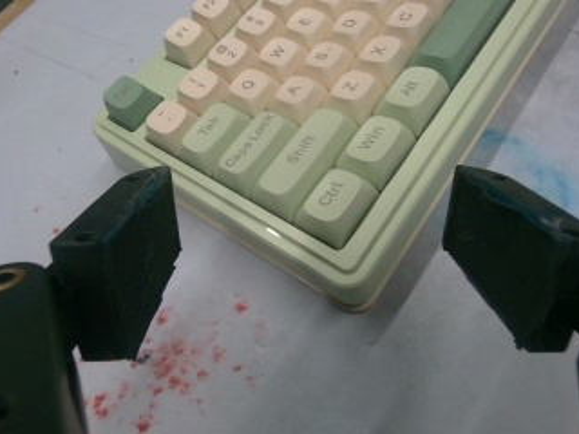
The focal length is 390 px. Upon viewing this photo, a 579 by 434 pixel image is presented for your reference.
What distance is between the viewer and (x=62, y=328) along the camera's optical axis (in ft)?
0.22

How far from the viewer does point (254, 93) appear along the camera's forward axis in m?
0.15

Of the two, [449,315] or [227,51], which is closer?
[449,315]

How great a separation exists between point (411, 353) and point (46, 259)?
6.49 inches

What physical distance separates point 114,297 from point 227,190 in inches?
2.70

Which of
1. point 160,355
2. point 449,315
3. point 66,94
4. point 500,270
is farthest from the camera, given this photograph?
point 66,94

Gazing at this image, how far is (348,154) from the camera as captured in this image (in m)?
0.12

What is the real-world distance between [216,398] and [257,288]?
0.04 m

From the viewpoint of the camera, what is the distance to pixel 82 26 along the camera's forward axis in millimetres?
288

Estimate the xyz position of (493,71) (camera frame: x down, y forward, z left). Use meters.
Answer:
(-0.051, 0.135, -0.071)

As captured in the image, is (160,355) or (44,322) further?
(160,355)

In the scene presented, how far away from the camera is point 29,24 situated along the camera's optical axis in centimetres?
31.6

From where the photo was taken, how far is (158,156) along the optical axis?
0.503ft

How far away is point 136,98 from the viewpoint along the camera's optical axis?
0.524ft

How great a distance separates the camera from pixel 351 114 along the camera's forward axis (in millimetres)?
135

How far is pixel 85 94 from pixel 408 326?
229 mm

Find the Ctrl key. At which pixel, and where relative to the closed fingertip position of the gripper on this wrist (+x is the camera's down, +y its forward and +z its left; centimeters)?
[332,194], offset (-0.2, 1.2, -0.8)

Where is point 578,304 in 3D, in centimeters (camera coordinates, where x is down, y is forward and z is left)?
(1.7, 7.4, -5.5)
